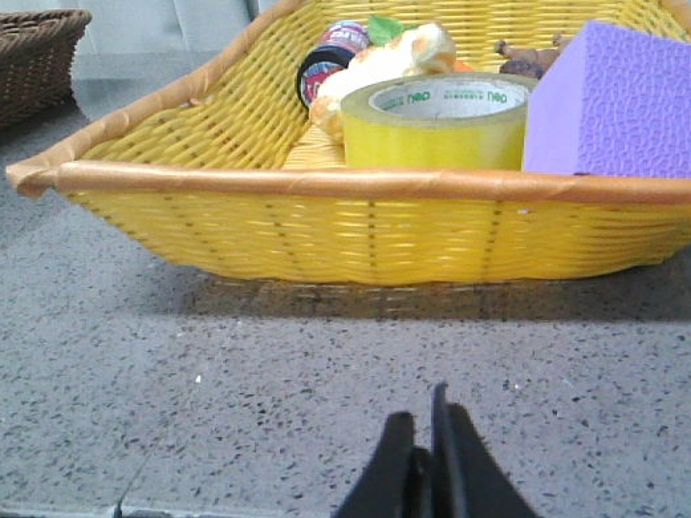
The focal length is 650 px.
> If I flick the yellow basket at 215,213 sideways toward whichever left-or-right border of the image is farthest, does it go left or right? Answer in JSON.
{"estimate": "right"}
> When the purple block at 630,102 is dragged toward the photo's centre, which side of it leads, left or right? Answer in JSON.
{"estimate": "left"}
